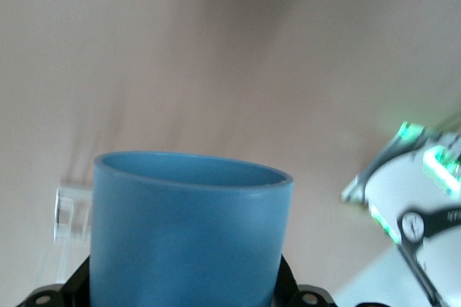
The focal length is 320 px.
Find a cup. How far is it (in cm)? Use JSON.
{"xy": [189, 228], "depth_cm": 9.2}
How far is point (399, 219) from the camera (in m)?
0.535
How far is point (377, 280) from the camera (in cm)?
80.5
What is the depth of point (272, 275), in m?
0.115
